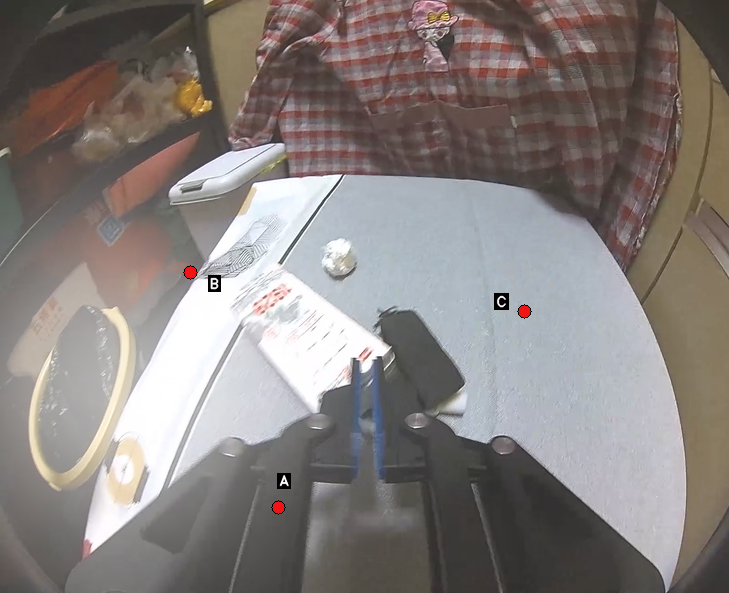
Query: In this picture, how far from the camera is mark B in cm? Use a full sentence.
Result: In camera coordinates, mark B has a depth of 62.8 cm.
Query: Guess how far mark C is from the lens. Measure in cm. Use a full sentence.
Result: The camera sees mark C at a depth of 20.5 cm.
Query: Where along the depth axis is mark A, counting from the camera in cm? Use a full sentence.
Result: Mark A sits 4.8 cm from the camera.
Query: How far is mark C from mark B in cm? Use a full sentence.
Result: From mark C to mark B it is 72.7 cm.
